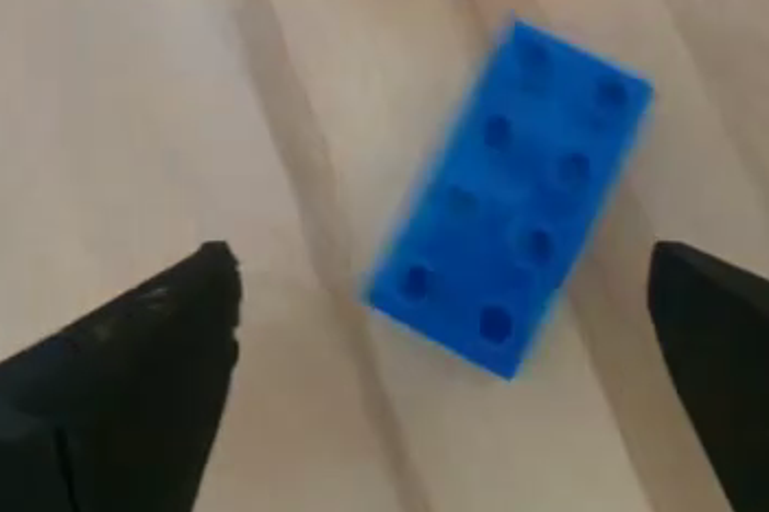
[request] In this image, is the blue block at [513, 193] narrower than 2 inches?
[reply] Yep.
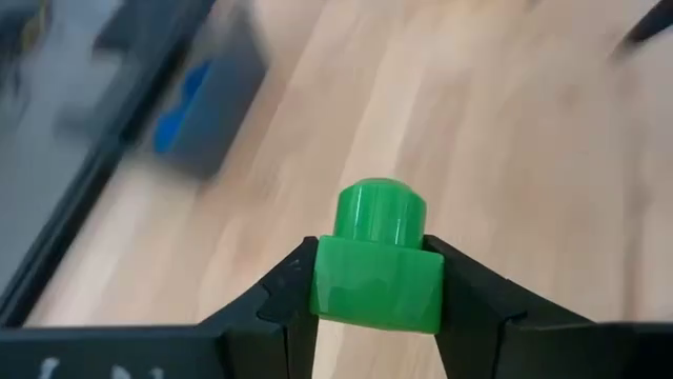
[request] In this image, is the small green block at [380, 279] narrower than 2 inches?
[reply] Yep.
